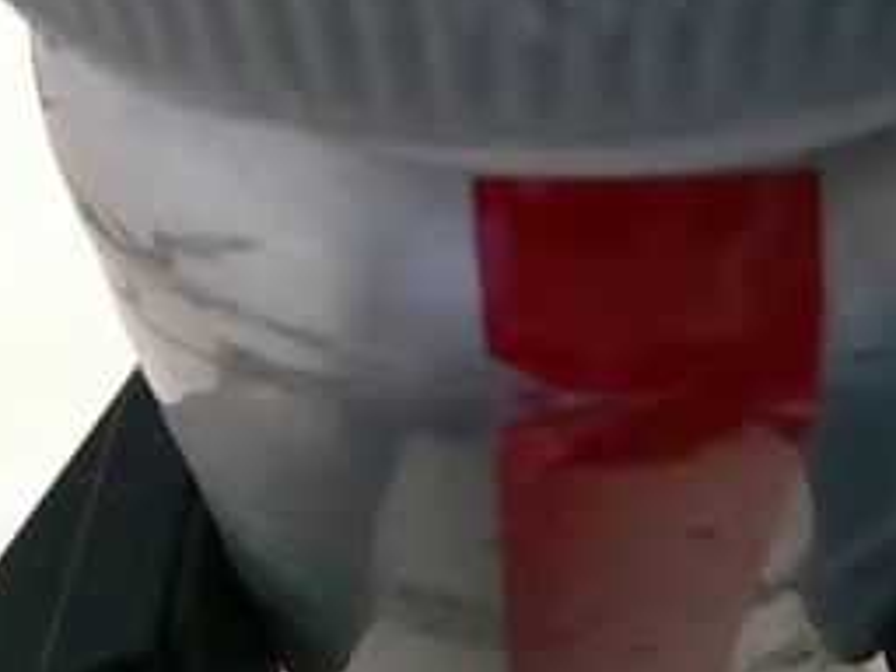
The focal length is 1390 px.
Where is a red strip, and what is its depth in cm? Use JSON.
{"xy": [659, 302], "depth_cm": 5.8}
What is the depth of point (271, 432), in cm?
7.0
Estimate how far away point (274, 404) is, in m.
0.068
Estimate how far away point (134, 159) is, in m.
0.062
